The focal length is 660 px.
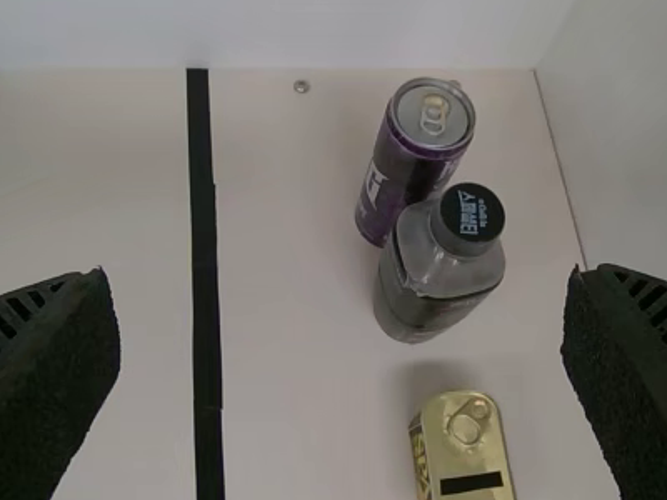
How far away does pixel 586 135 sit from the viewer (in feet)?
1.76

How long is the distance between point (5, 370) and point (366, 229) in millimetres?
437

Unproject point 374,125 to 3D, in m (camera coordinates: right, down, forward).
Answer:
(0.037, -0.109, 0.575)

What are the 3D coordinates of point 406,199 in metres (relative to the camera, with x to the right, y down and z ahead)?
(0.050, -0.035, 0.446)

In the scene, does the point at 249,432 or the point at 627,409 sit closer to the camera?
the point at 627,409

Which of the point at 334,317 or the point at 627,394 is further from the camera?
the point at 334,317

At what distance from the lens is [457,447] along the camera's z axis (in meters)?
0.43

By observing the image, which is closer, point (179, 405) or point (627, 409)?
point (627, 409)

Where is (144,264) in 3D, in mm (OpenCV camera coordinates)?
(-141, 11, 504)

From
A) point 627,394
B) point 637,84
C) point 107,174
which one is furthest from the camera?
point 107,174

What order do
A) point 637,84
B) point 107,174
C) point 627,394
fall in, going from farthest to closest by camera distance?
1. point 107,174
2. point 637,84
3. point 627,394

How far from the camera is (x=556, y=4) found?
540 millimetres

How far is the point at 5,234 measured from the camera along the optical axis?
503 mm

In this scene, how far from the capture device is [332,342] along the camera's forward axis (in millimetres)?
495

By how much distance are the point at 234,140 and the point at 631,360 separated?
497 mm

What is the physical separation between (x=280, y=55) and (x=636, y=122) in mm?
299

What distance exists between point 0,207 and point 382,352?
30.7cm

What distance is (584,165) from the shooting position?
54.2 centimetres

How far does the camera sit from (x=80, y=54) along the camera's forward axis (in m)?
0.55

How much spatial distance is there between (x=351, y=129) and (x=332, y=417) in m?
0.25

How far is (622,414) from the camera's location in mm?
87

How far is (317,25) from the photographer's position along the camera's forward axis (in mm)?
543

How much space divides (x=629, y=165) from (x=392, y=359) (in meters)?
0.23
